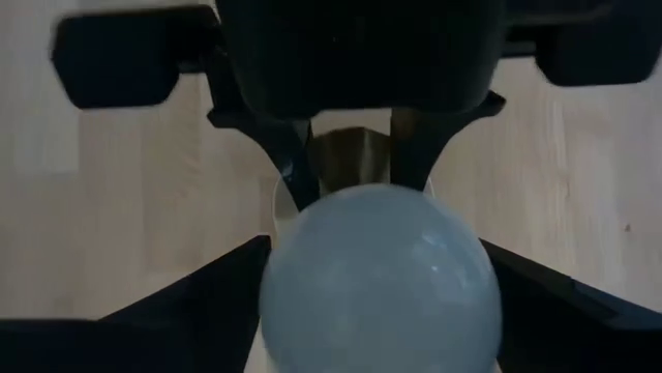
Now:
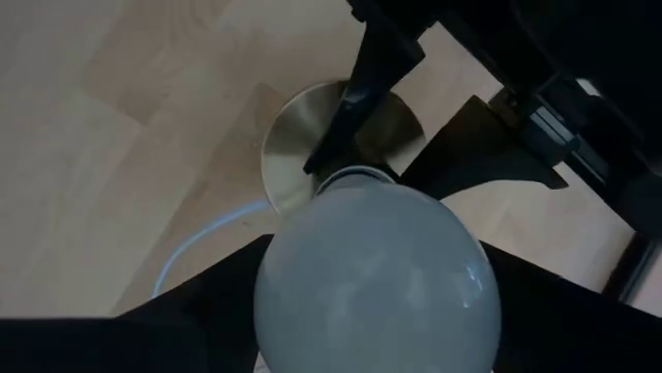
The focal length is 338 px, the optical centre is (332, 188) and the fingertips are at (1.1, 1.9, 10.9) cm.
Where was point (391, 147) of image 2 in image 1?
[381, 167]
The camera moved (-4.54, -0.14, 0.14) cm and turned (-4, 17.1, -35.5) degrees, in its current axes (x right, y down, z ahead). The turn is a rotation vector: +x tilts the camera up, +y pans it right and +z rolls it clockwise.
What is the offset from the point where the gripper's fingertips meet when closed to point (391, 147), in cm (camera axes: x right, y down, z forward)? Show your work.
Same point in image 1: (381, 167)
Lens distortion: small
Without the rotation = (381, 167) rotated by (4, -17.1, 35.5) degrees = (296, 147)
Disparity in x = 296 - 391 = -95 px
Pixels from centre = 296 - 332 = -36 px
Depth = (focal length × move right - pixels from centre × move ahead) / disparity = (338 × (-4.54) - (-36) × 0.14) / (-95) = (-1534.52 - (-5.04)) / (-95) = -1529.48 / (-95) = 16.1 cm
Right of the camera = (x - centre x) × depth / focal length = (391 - 332) × 16.1 / 338 = 2.8 cm
Down from the camera = (y - centre y) × depth / focal length = (147 - 188) × 16.1 / 338 = -2.0 cm
Offset = (right, down, depth) - fingertips = (2.8, -2.0, 16.1) - (1.1, 1.9, 10.9) = (1.7, -3.9, 5.2) cm
Between the fingers? no
